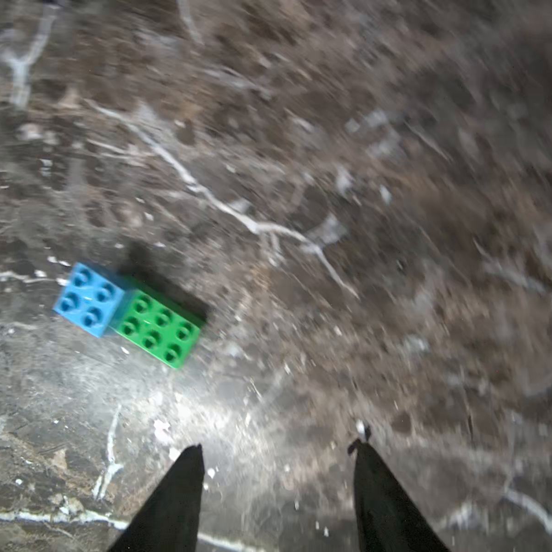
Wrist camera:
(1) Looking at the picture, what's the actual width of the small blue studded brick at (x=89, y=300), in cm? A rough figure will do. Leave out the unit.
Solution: 3
